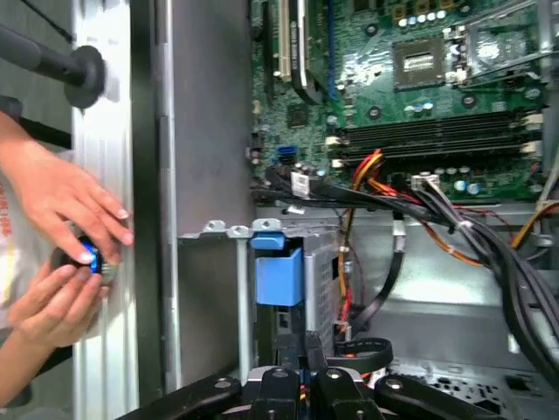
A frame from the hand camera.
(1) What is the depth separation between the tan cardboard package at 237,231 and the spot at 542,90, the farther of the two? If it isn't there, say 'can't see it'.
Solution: can't see it
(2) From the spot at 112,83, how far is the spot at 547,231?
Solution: 0.491m
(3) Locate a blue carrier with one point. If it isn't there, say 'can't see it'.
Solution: 279,276
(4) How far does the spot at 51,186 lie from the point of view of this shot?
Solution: 0.420m
